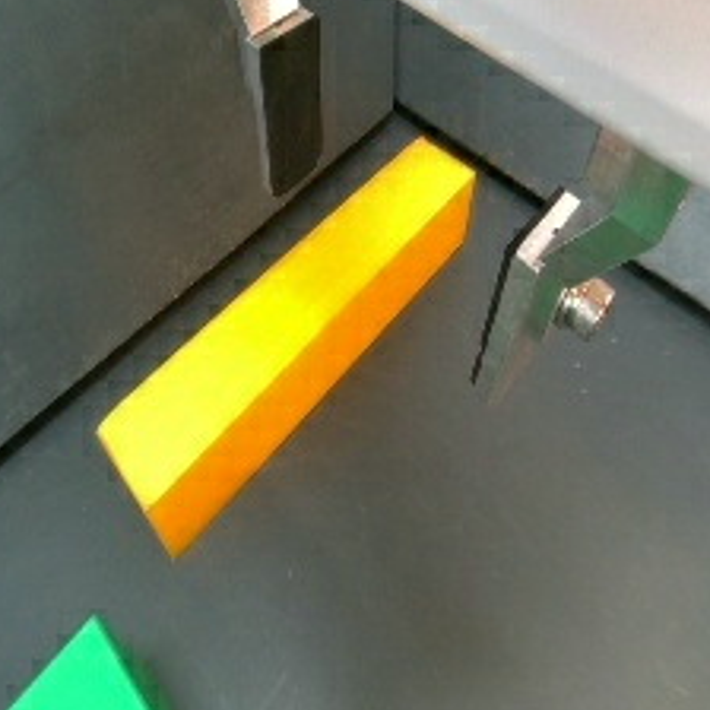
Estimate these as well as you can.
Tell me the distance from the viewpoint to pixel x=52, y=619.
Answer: 19.0cm
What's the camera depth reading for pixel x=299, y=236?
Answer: 29.2cm
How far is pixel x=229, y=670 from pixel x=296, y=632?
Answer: 2.6cm
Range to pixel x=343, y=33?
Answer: 28.7cm
